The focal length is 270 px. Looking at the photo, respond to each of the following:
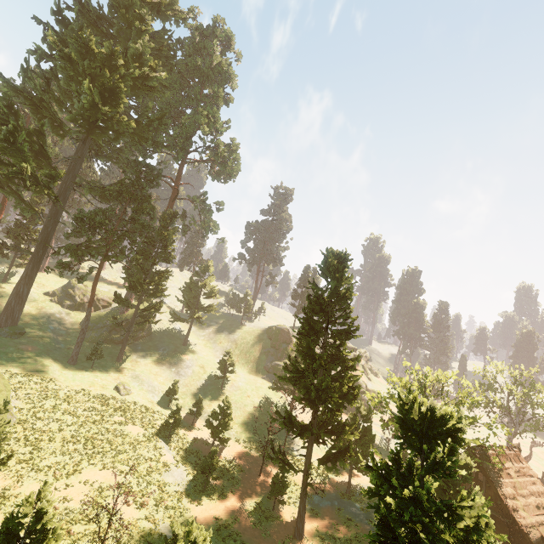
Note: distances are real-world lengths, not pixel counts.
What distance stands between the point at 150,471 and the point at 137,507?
369 cm

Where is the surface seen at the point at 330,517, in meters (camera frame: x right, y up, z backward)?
(5.25, -22.10, -24.52)

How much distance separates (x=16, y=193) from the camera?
36594 millimetres

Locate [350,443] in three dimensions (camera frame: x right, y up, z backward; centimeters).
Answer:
(654, -1426, -2264)

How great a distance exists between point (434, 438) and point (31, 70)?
174 feet

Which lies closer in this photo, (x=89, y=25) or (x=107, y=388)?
(x=107, y=388)

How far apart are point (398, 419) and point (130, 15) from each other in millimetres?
56393

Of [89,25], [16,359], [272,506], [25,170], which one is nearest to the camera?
[272,506]

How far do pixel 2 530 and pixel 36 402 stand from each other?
61.6ft

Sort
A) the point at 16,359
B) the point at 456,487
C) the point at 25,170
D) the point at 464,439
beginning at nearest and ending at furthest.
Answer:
1. the point at 464,439
2. the point at 456,487
3. the point at 25,170
4. the point at 16,359

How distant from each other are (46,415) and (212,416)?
15293 mm

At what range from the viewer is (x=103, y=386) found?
33.3 m

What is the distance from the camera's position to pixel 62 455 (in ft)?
73.2

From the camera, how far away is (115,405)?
101ft

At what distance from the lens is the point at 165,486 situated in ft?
76.0

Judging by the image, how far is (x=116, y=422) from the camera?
28.2m

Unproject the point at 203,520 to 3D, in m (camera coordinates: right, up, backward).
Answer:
(-5.51, -20.01, -21.89)

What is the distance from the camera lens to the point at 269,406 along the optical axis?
1644 inches

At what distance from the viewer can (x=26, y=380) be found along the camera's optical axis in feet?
91.4

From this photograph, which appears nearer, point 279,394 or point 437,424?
point 437,424

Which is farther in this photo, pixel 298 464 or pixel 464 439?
pixel 298 464

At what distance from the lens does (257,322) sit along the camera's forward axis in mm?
77438

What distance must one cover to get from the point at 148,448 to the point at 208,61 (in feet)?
186
